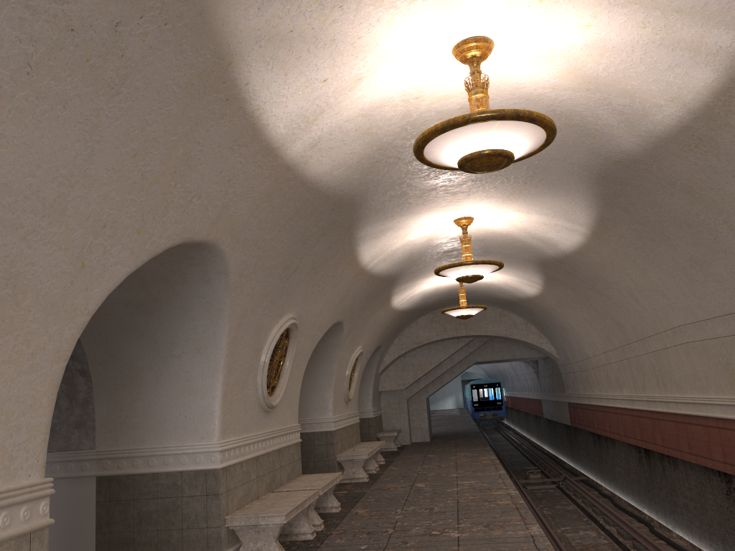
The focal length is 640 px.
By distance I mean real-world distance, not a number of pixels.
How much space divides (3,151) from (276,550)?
466 cm

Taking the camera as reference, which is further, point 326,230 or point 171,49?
point 326,230

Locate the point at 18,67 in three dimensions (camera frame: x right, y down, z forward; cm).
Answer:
(-147, -87, 268)

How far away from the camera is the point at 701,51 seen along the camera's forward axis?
4.23m

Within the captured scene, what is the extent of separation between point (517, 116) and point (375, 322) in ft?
33.4

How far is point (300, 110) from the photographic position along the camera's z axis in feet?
15.4

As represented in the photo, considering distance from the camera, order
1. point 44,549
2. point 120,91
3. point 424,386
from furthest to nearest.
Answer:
1. point 424,386
2. point 44,549
3. point 120,91

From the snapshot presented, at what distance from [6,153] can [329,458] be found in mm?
9996

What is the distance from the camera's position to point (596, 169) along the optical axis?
6688mm

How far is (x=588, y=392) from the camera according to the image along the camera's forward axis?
15542mm

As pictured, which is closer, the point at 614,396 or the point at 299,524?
the point at 299,524

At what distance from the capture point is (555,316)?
49.2 feet

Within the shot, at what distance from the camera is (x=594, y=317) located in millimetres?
12228

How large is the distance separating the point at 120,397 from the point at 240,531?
71.1 inches

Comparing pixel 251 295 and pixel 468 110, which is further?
pixel 251 295

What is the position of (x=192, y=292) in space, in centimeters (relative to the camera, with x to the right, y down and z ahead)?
(-163, 16, 591)

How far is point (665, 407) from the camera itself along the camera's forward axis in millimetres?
9962

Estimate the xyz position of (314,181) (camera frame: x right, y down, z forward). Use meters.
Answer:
(-0.50, -0.87, 5.90)

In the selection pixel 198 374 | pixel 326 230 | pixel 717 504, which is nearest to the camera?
pixel 198 374

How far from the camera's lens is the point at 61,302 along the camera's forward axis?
361cm

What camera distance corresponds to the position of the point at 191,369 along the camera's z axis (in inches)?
250

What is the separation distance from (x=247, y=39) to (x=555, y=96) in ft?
9.46

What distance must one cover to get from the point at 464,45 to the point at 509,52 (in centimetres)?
42
